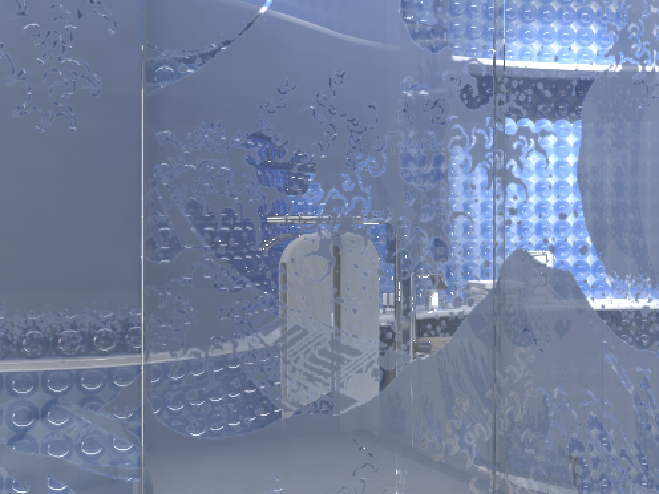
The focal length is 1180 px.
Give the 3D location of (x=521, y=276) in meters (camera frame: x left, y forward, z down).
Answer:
(-0.58, 3.54, 0.09)

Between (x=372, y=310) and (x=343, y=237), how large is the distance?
23cm

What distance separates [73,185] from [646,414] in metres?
1.92

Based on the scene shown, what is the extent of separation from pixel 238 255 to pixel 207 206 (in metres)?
0.16

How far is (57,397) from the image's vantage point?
308 cm

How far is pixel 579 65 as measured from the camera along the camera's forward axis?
3602 millimetres

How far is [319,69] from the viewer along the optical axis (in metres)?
3.30

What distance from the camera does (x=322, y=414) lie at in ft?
10.9

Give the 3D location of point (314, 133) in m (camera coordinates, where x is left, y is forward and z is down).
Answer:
(0.04, 3.30, -0.32)

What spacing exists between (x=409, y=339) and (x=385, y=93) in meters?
0.72

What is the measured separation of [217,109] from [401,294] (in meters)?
0.76

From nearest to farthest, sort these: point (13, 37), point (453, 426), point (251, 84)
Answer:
point (13, 37), point (251, 84), point (453, 426)

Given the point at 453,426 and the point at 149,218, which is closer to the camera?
the point at 149,218

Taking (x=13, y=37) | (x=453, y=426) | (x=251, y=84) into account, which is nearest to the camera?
(x=13, y=37)

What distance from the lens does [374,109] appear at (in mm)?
3370

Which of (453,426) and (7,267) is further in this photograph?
(453,426)

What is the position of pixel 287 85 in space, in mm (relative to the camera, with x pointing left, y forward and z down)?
(115, 3268, -448)

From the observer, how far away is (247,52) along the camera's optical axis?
10.6 feet

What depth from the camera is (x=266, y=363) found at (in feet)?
10.7

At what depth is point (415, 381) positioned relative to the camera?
3440 millimetres

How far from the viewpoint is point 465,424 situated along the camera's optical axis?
3505mm

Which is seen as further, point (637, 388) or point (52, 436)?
point (637, 388)

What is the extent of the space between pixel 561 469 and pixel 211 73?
1602 millimetres
